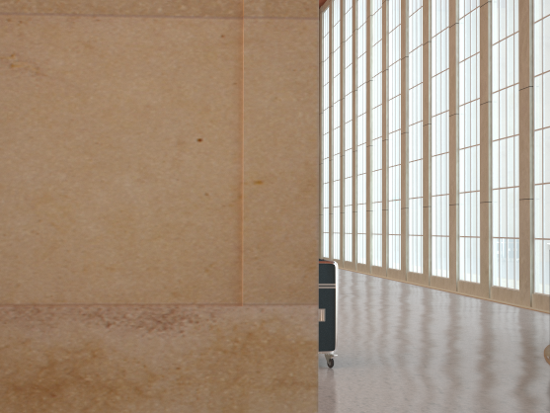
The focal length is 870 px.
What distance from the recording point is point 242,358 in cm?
624

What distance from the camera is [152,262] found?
244 inches

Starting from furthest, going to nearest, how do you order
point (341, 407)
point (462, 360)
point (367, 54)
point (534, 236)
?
point (367, 54)
point (534, 236)
point (462, 360)
point (341, 407)

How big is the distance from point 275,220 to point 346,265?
4716cm

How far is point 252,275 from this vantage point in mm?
6268

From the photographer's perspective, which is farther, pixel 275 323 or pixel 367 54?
pixel 367 54

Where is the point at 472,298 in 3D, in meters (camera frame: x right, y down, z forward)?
(5.63, 2.65, 25.52)

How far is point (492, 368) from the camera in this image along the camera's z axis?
1286 cm

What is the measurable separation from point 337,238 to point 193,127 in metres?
50.1

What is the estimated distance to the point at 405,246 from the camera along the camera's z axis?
40.9m

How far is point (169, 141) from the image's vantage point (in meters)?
6.23

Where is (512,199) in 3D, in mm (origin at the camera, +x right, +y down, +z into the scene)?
(7797, -241, 29469)

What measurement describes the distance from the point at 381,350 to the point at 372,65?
3464cm

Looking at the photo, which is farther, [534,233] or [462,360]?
[534,233]

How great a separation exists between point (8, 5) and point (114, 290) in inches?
85.2

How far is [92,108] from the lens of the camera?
6.16 metres

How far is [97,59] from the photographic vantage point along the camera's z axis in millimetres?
6175

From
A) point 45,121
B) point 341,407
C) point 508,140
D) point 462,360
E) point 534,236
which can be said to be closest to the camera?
point 45,121

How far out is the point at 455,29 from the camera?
113ft

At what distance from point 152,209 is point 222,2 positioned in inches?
62.3

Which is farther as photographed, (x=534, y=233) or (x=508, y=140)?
(x=508, y=140)

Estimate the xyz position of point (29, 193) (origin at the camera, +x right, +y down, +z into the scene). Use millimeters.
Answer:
(-1742, -95, 6083)

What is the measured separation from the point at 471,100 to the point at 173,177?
28.4 m
